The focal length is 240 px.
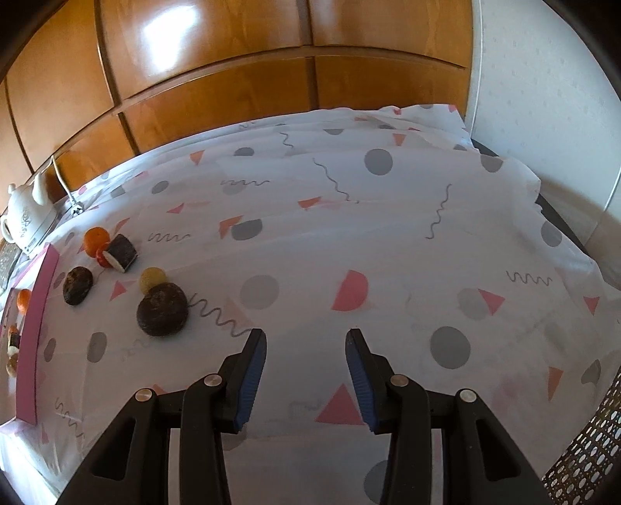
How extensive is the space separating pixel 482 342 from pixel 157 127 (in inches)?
23.16

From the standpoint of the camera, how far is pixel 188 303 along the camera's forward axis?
0.572ft

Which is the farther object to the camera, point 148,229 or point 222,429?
point 148,229

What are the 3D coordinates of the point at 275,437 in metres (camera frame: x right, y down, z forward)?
(-0.016, 0.092, 0.109)

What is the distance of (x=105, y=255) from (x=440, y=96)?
0.673 m

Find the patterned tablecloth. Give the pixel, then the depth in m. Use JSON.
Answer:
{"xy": [388, 241], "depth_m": 0.195}

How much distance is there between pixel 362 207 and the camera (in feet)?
0.740

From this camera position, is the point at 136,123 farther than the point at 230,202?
Yes

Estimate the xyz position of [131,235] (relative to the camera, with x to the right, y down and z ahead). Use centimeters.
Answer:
(-22.4, -4.6, 24.6)

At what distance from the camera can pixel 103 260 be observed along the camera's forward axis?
0.654 feet

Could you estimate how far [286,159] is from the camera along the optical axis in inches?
10.73

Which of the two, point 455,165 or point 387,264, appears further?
point 455,165

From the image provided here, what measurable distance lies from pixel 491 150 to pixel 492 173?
13.40 inches

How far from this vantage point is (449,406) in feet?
0.209

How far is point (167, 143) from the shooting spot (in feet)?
1.260

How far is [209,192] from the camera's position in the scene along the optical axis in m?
0.276

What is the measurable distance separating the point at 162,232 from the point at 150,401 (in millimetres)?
229

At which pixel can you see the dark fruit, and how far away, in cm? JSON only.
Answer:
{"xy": [162, 309], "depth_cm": 14.8}

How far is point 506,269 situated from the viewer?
0.537 ft
